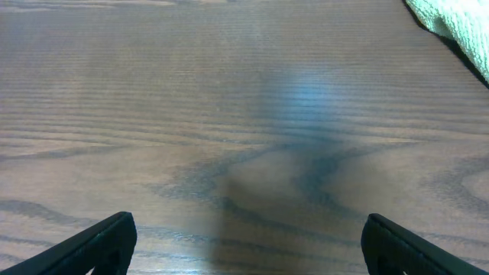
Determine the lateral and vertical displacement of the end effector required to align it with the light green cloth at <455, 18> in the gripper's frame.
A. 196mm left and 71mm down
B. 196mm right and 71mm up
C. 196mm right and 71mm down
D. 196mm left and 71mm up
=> B
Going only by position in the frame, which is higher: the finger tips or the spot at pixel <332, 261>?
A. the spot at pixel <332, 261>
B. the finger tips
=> B
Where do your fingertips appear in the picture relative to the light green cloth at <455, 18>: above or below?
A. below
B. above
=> A
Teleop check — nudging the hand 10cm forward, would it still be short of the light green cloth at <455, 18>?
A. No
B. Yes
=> B
